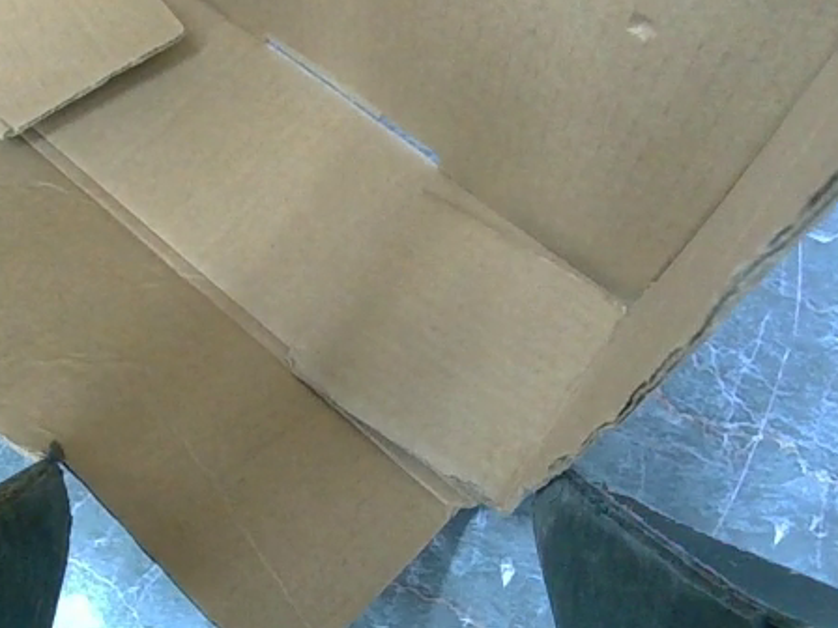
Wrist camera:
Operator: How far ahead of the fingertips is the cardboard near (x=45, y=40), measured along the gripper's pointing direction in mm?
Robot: Approx. 99 millimetres
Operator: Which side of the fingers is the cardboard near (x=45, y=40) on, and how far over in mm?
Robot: Left by 60 millimetres
